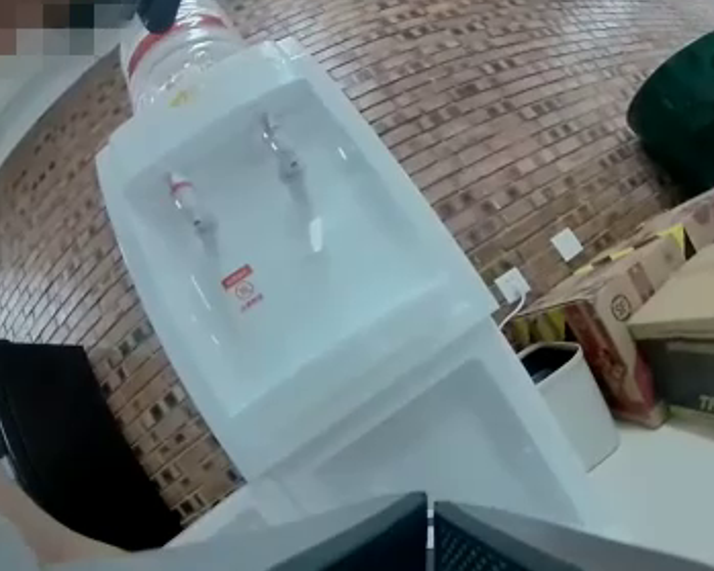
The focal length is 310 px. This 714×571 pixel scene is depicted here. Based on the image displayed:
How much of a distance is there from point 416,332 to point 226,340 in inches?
7.15

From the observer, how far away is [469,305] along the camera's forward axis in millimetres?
270

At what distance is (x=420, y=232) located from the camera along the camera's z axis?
0.961ft

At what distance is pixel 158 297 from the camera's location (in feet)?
0.96

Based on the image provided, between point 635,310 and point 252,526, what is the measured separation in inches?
25.22

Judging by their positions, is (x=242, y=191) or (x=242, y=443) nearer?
(x=242, y=443)

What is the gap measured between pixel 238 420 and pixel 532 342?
2.300ft

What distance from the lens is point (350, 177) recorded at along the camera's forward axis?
0.31 meters

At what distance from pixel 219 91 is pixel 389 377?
1.227ft

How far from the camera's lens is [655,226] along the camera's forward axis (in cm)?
58.2

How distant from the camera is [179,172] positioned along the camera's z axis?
1.049ft

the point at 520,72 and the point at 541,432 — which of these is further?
the point at 520,72

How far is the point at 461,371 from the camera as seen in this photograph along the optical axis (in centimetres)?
29.0

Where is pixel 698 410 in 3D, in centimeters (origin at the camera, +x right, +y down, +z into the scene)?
(54.6, 17.9, 27.8)

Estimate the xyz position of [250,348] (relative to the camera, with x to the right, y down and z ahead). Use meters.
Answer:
(-0.105, 0.059, 0.297)

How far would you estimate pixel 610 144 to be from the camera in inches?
35.83

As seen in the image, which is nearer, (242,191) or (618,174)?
(242,191)

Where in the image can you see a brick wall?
(447, 52)
